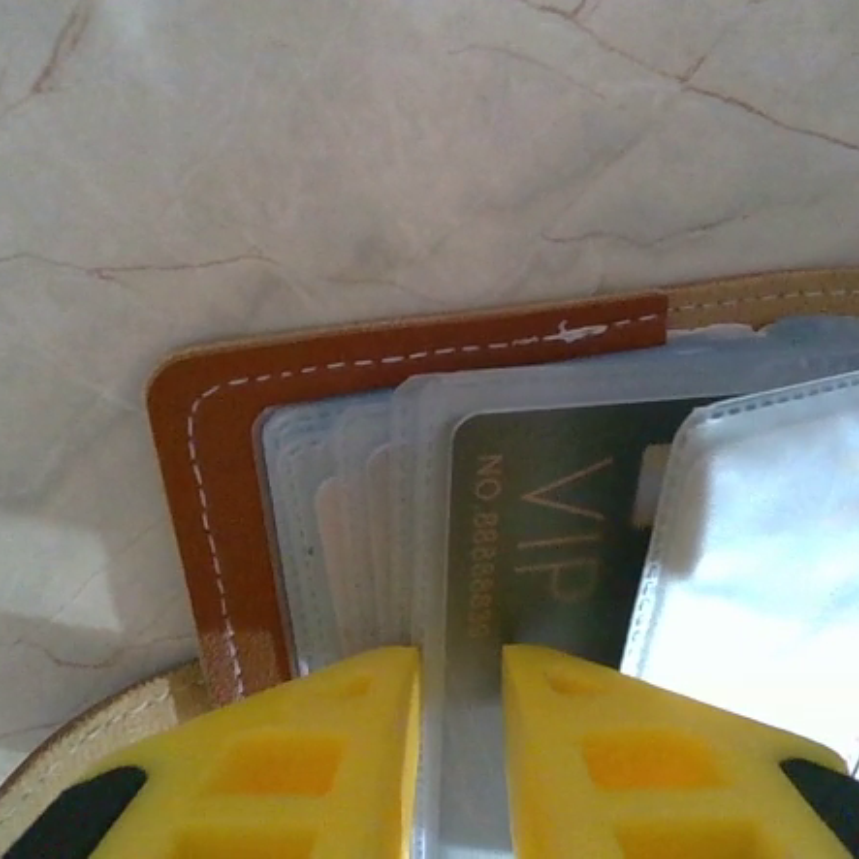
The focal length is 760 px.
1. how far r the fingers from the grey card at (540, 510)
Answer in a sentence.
Right now, the grey card at (540, 510) is 27 millimeters from the gripper tips.
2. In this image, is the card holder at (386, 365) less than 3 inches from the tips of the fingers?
yes
